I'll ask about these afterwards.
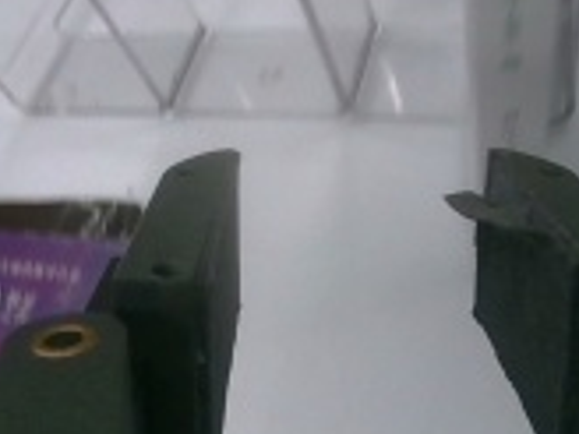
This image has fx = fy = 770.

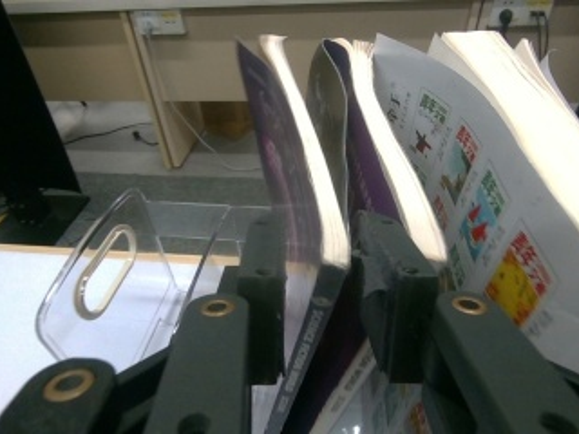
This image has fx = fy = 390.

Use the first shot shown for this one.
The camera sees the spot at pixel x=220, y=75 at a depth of 31.6 centimeters.
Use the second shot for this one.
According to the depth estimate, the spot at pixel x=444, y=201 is 18.1 centimeters from the camera.
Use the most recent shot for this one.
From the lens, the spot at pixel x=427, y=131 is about 19.3 centimeters away.
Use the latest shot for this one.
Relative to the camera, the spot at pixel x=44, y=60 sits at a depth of 154.8 centimeters.
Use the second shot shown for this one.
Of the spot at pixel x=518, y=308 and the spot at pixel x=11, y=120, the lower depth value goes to the spot at pixel x=518, y=308.
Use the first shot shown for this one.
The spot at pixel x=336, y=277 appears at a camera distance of 25.2 centimeters.
